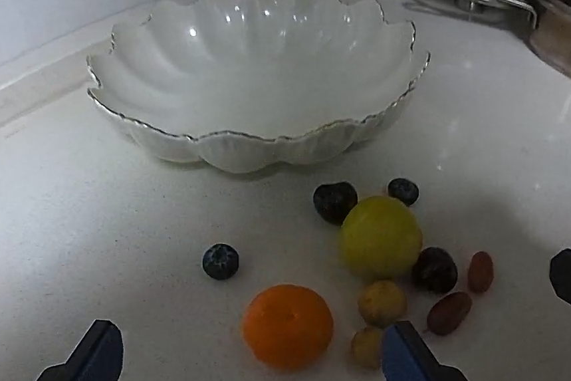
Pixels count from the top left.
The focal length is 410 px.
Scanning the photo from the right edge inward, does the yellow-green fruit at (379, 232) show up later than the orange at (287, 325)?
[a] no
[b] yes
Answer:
[a] no
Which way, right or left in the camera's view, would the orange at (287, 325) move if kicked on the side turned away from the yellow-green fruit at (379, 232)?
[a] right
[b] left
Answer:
[a] right
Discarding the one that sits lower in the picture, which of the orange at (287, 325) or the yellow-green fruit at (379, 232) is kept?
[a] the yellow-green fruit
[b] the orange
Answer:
[a] the yellow-green fruit
